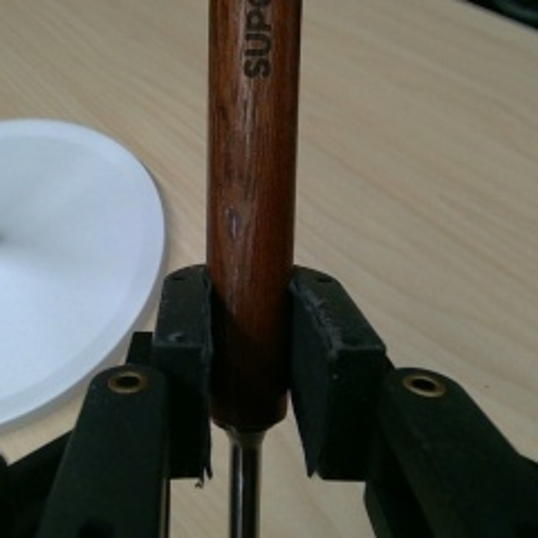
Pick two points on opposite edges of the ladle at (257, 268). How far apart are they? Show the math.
Physical size ≈ 1.5 cm
Opposite edges: (209, 267), (292, 269)
Apparent size = √((292 - 209)² + (269 - 267)²) = 83 px
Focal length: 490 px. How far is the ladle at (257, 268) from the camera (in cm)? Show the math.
Depth = focal length × physical size / apparent size = 490 × 1.5 / 83 = 8.9 cm
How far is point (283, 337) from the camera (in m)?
0.092
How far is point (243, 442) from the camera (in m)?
0.094
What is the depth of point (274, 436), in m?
0.218
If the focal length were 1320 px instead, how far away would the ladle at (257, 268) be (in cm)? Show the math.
Depth = focal length × physical size / apparent size = 1320 × 1.5 / 83 = 23.9 cm
